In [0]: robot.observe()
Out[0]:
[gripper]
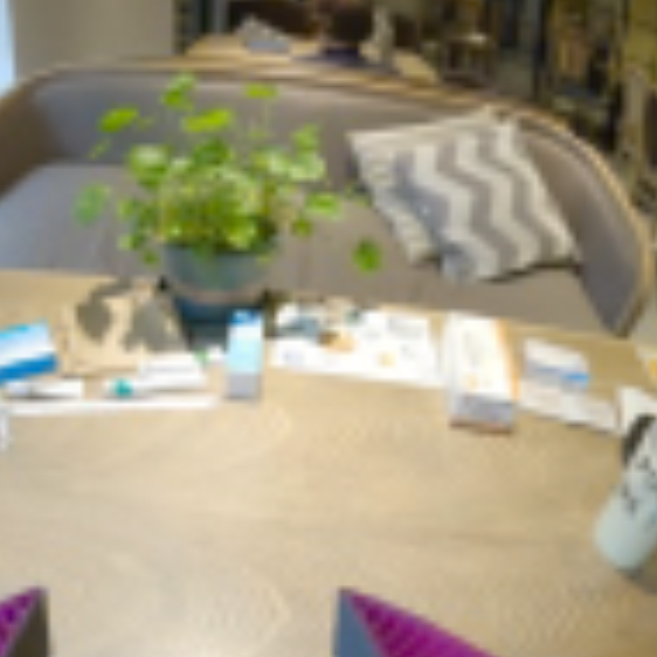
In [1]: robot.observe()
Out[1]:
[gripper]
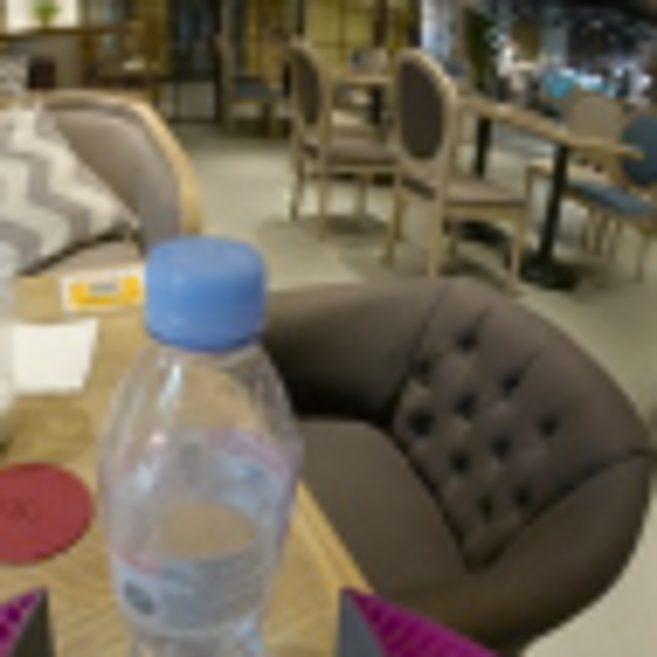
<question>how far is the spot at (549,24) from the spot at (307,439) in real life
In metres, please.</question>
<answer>7.70</answer>
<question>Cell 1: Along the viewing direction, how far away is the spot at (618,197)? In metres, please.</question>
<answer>2.95</answer>
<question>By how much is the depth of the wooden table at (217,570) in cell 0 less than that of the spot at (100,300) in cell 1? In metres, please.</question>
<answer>0.13</answer>
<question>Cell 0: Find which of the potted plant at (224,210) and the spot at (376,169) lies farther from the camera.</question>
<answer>spot at (376,169)</answer>
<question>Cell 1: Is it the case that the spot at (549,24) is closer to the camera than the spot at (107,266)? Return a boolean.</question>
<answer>False</answer>
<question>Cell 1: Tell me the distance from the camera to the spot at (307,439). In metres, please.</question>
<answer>0.87</answer>
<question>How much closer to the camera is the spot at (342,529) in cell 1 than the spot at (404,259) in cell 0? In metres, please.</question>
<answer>0.75</answer>
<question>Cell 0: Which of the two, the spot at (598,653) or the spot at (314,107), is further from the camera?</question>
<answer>spot at (314,107)</answer>
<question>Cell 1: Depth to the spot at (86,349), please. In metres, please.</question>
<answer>0.51</answer>
